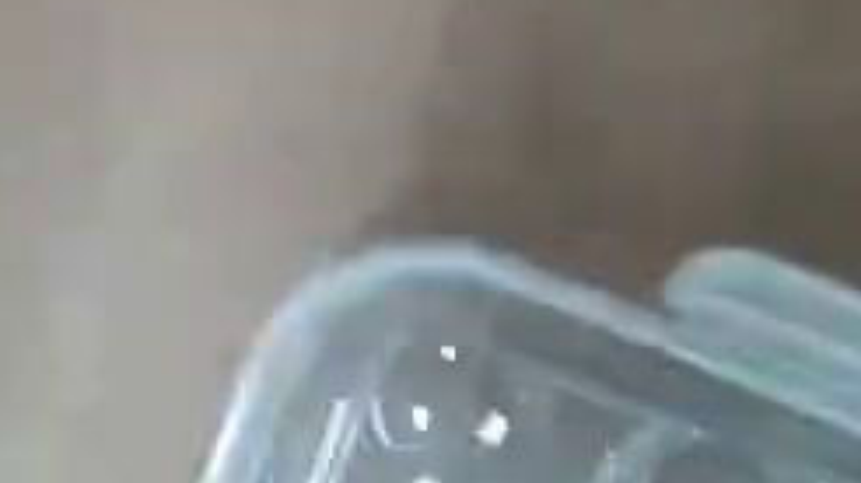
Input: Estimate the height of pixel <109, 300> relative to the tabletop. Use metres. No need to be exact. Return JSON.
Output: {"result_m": 0.00}
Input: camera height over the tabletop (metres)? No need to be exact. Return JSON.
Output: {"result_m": 0.23}
